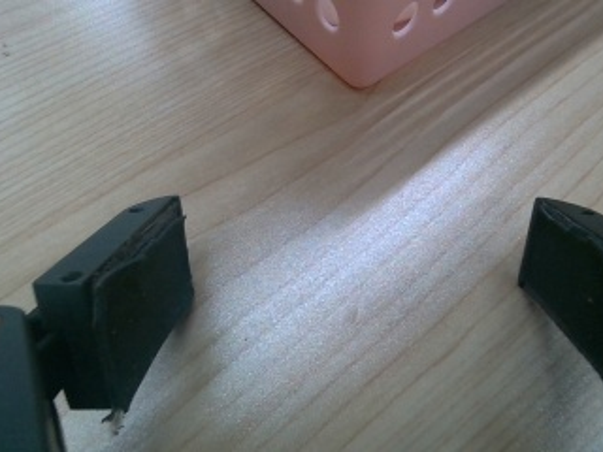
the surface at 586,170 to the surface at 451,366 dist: 7 cm
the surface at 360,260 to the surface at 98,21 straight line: 13 cm
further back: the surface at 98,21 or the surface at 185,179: the surface at 98,21
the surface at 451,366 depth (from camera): 10 cm
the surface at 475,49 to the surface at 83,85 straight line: 14 cm
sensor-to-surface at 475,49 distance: 14 cm
